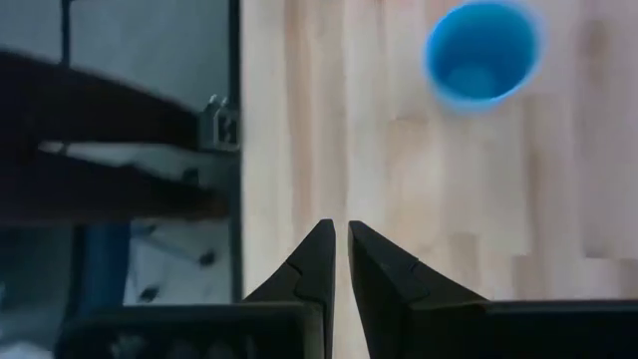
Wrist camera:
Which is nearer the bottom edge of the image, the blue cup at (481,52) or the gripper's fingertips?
The gripper's fingertips are closer to the bottom edge than the blue cup at (481,52).
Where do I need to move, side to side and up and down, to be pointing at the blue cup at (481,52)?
The offset is 14.6cm right and 6.1cm up.
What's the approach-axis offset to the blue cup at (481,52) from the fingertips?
I'd say 23.4cm.
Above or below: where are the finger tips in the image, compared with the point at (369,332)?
The finger tips appear above the point at (369,332) in the image.
